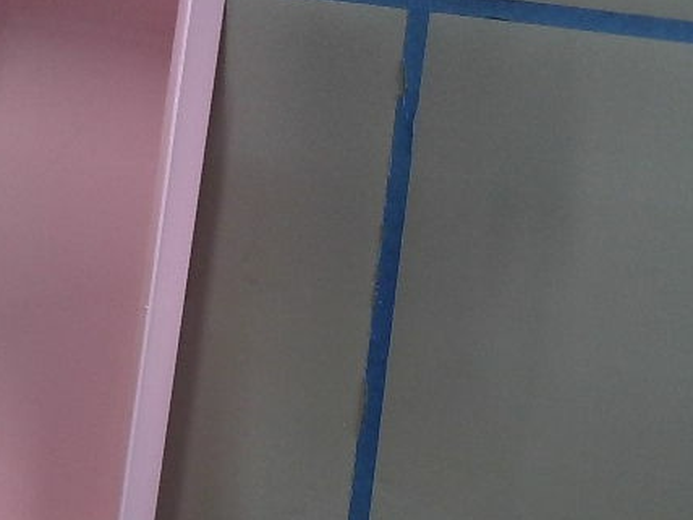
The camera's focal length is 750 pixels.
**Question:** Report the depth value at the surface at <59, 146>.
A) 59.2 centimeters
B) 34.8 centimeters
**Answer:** B) 34.8 centimeters

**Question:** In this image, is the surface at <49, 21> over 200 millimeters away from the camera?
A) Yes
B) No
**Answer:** A) Yes

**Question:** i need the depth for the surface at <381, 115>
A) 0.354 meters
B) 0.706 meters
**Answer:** A) 0.354 meters

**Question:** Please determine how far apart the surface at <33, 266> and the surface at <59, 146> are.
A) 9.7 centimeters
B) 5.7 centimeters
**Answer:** B) 5.7 centimeters

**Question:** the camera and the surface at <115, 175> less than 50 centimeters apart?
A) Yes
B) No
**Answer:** A) Yes

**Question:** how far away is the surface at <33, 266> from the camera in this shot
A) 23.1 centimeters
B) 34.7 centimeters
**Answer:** B) 34.7 centimeters

